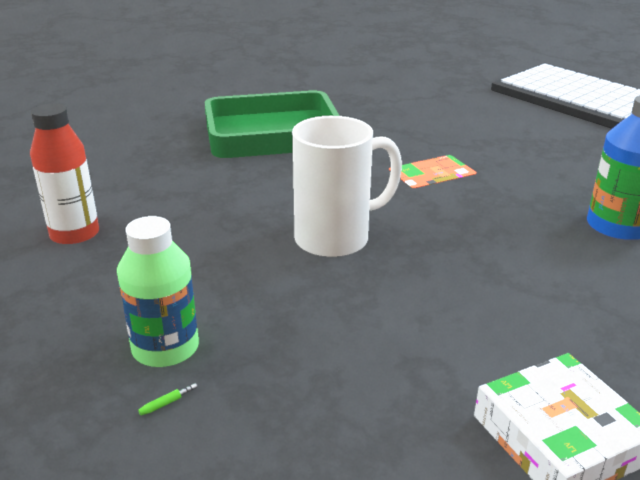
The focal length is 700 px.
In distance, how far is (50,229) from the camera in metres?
0.667

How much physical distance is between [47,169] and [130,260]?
0.637 ft

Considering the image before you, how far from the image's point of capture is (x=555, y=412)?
1.468ft

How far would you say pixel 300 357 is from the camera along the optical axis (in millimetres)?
533

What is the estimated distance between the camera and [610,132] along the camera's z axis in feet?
2.179

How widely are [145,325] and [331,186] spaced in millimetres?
205

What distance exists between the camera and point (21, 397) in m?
0.497

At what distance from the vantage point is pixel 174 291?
1.627 ft

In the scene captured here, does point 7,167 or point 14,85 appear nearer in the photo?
point 7,167

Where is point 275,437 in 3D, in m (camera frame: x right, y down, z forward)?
(-0.030, 0.131, 0.466)

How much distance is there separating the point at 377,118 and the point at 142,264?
52.7 cm

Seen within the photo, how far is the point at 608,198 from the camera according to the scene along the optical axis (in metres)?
0.670

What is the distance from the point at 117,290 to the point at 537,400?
13.96 inches

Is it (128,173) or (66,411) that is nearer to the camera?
(66,411)

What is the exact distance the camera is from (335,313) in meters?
0.580

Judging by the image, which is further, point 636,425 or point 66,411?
point 66,411

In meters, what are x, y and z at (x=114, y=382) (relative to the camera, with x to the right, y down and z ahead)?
(-0.149, 0.103, 0.510)
